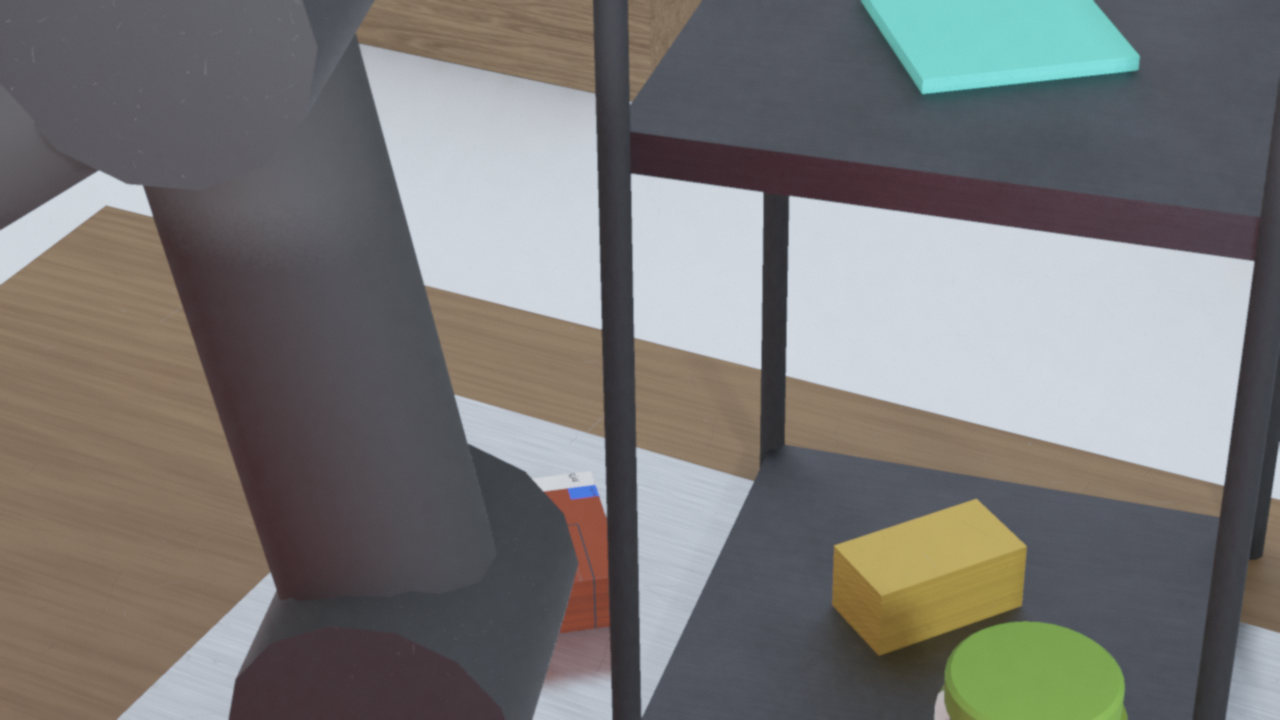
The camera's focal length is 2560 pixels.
the block seen at (928,576) distance from viewpoint: 115 centimetres
range offset the spot at (819,636) behind the spot at (277,146): 40 centimetres
estimated depth of the spot at (229,157): 77 centimetres
sensor-to-spot at (878,219) distance: 283 centimetres
